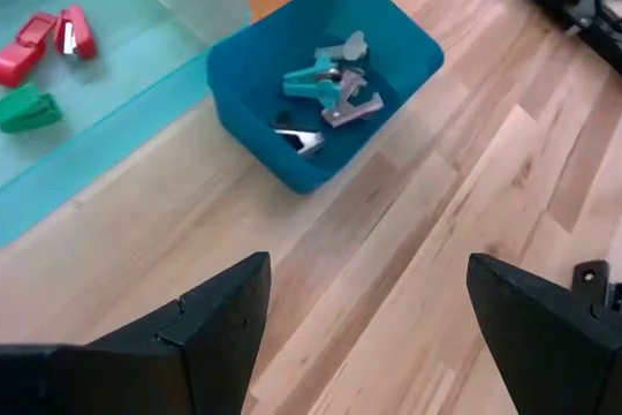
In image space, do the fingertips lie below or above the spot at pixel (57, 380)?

above

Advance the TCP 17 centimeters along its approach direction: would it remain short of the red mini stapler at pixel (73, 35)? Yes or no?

yes

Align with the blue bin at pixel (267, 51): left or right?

left

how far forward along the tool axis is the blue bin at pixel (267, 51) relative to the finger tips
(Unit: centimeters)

approx. 25.6 centimeters

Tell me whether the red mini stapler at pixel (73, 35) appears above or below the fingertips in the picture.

above

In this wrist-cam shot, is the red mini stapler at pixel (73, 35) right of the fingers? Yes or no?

no

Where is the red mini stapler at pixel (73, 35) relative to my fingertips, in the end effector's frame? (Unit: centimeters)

21.8 centimeters to the left, 8.6 centimeters up, 22.4 centimeters forward

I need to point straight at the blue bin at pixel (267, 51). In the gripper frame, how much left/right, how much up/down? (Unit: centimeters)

7.0 centimeters to the left, 7.6 centimeters up

